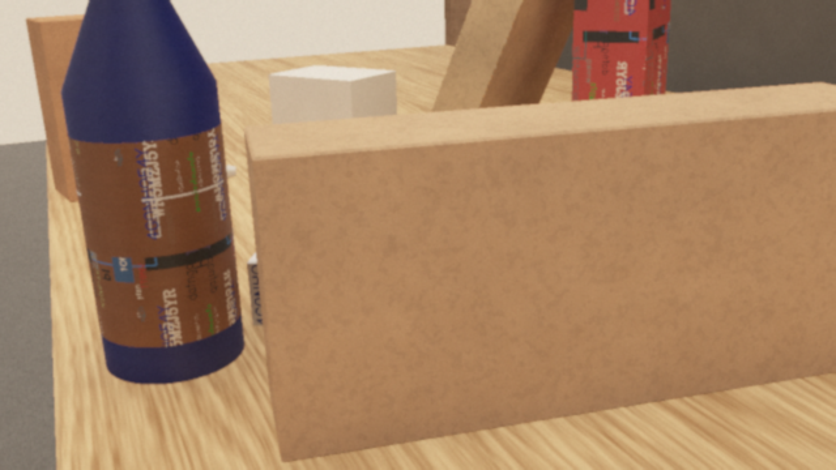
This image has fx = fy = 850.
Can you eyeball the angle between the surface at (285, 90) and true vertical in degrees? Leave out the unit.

0

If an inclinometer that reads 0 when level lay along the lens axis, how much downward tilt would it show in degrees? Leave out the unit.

19

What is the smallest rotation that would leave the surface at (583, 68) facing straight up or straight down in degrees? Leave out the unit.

90

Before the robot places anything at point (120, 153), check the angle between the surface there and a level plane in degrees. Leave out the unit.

90

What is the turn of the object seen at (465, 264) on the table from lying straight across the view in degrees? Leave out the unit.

14

